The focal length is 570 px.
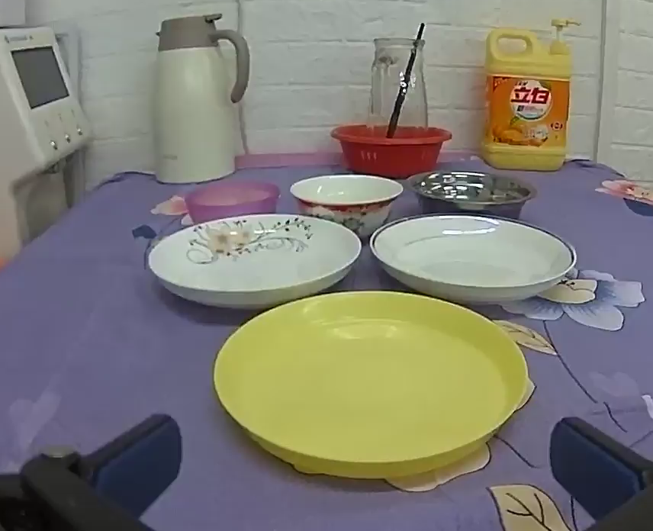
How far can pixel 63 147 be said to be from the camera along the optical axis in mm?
772

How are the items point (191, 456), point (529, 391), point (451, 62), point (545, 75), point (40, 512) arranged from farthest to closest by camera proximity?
1. point (451, 62)
2. point (545, 75)
3. point (529, 391)
4. point (191, 456)
5. point (40, 512)

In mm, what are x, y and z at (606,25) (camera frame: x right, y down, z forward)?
(496, -442, 877)

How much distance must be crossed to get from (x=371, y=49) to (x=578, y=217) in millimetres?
461

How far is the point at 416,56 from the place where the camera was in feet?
2.519

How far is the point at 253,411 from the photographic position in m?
0.297

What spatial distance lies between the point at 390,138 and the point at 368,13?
0.236m

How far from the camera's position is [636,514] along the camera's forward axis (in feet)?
0.224

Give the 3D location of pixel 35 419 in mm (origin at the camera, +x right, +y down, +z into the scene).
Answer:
(-170, 87, 290)

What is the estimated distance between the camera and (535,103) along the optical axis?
0.819 meters

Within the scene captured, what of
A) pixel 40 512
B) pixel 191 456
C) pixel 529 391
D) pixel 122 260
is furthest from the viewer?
pixel 122 260

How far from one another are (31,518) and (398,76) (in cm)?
76.3

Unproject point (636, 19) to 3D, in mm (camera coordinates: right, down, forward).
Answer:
(564, -465, 871)

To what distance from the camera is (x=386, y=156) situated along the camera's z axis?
778 millimetres

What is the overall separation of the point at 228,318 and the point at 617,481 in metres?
0.339

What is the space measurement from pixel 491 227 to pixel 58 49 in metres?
0.749

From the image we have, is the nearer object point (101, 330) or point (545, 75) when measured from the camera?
point (101, 330)

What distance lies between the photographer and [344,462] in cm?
24.0

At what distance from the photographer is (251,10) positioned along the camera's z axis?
0.854 m

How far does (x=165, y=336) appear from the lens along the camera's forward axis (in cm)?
38.4

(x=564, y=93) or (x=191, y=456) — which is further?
(x=564, y=93)

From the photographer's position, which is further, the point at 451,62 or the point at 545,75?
the point at 451,62

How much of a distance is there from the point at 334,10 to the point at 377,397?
73.7cm
